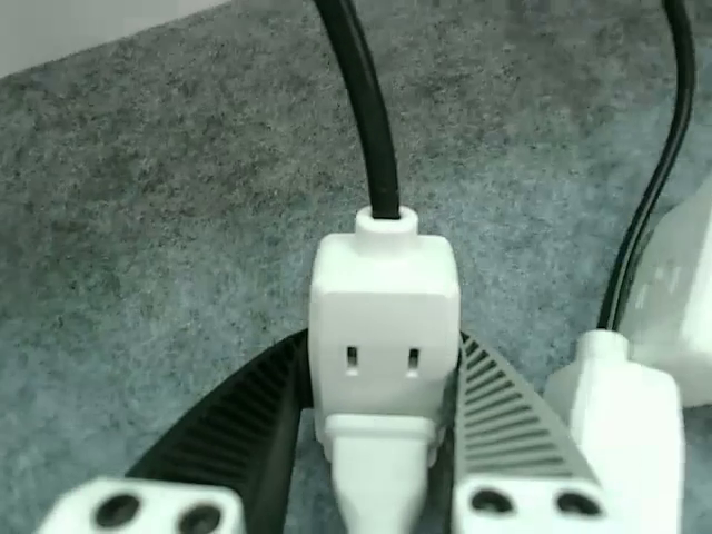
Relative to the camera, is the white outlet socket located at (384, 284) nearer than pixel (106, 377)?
Yes
